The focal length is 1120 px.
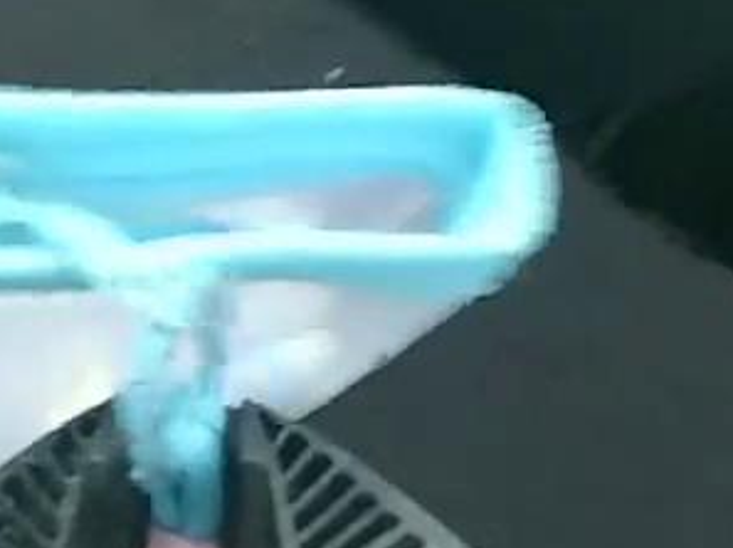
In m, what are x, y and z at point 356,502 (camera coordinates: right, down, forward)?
(-0.001, 0.023, 0.113)

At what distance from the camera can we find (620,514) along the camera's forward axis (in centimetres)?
37.5

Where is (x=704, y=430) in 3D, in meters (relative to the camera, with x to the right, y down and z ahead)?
(0.119, 0.055, 0.414)

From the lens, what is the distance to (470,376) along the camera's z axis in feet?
1.28

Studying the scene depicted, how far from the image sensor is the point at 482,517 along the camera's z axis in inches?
13.91

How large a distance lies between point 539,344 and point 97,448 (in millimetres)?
309

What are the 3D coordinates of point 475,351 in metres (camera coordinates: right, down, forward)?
(0.038, 0.027, 0.399)

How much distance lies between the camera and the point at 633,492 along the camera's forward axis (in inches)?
15.09

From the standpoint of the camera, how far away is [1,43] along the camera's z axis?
0.42 meters

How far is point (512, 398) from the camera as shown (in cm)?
39.0

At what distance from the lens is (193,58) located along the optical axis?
1.484 ft

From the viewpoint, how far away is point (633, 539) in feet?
1.21

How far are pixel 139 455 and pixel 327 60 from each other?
1.239 ft

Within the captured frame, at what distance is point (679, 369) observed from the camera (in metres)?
0.43
